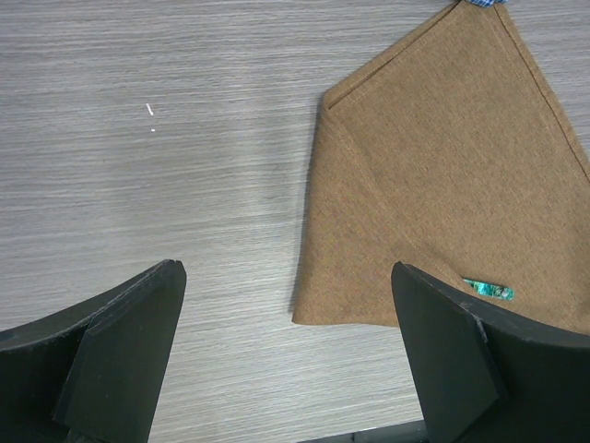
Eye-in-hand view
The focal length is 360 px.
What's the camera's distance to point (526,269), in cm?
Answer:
37.5 centimeters.
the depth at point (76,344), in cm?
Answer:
7.4 centimeters.
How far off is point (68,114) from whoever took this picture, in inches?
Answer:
11.9 inches.
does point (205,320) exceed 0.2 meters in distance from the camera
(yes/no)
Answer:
Yes.
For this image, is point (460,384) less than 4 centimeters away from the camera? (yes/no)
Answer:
No.
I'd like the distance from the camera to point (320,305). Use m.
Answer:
0.326 meters.
